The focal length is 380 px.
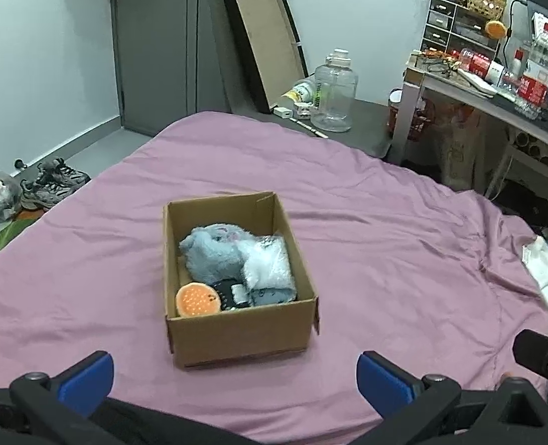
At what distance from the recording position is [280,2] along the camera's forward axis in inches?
45.51

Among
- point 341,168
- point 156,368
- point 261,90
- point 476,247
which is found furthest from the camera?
point 261,90

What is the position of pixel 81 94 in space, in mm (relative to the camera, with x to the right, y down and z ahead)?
(-890, -635, 1533)

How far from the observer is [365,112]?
3.773 feet

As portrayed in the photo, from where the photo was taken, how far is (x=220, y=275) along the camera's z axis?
17.90 inches

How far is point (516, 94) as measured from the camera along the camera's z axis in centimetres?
66.0

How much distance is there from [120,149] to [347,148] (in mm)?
1259

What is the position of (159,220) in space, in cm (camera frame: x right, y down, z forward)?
(-18.7, -0.5, 59.5)

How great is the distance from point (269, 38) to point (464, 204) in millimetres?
782

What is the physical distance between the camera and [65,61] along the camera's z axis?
1374 mm

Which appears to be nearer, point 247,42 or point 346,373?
point 346,373

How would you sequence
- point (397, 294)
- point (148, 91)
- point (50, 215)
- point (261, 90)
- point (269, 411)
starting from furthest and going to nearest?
point (148, 91) → point (261, 90) → point (50, 215) → point (397, 294) → point (269, 411)

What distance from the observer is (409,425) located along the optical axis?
0.069m

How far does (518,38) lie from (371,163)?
70.7 cm

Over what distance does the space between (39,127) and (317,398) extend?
1599mm

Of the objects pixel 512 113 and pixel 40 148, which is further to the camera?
pixel 40 148

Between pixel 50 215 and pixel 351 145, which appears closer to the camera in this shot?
pixel 50 215

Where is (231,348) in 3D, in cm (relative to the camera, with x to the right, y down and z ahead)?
(-4.5, 13.4, 38.1)

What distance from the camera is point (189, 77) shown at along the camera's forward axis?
1537 millimetres

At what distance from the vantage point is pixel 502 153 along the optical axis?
3.321ft

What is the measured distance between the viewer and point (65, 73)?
1403mm

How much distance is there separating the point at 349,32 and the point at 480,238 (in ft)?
2.822

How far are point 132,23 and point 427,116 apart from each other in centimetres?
134.4
